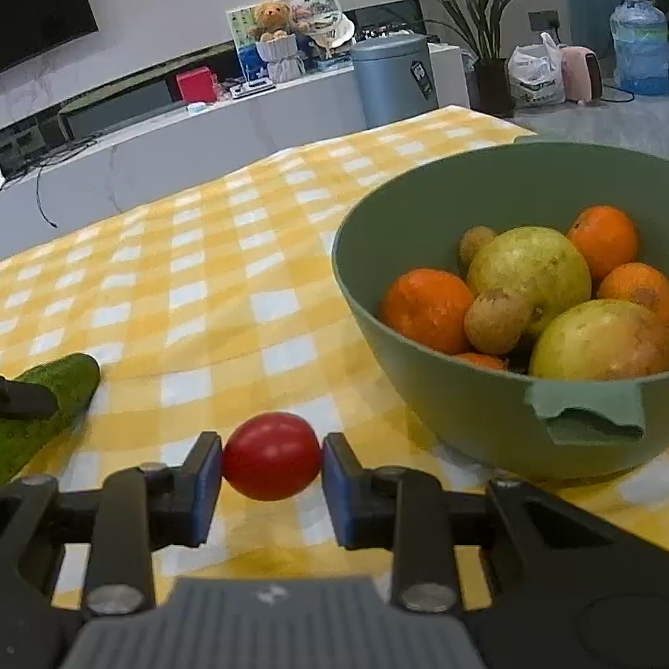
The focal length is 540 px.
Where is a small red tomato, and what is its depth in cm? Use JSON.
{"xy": [272, 456], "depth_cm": 13.5}
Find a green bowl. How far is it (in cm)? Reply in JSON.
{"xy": [424, 366], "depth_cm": 16.2}
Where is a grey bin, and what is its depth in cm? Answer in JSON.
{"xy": [389, 81], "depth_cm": 146.9}
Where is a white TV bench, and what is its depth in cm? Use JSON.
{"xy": [210, 124], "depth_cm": 165.5}
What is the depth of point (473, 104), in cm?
183.6
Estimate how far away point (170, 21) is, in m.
1.680
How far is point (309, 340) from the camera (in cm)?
31.3
